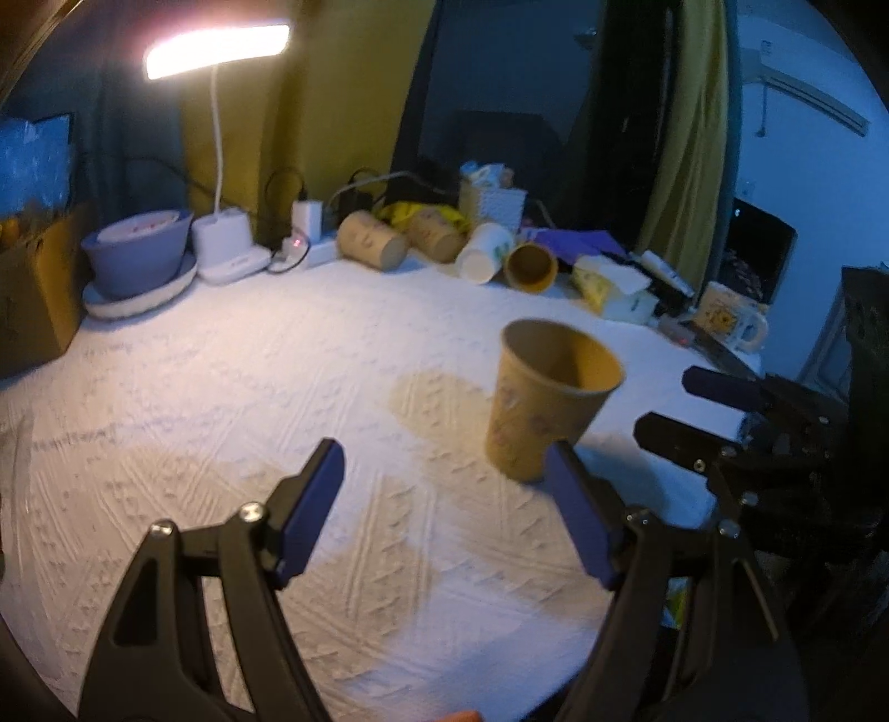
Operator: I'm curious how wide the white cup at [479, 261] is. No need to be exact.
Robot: 2 in
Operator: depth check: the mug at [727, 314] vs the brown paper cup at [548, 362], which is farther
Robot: The mug
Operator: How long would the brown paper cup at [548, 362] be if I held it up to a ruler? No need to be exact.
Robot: 4 in
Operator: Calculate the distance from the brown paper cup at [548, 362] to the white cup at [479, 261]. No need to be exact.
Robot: 10 in
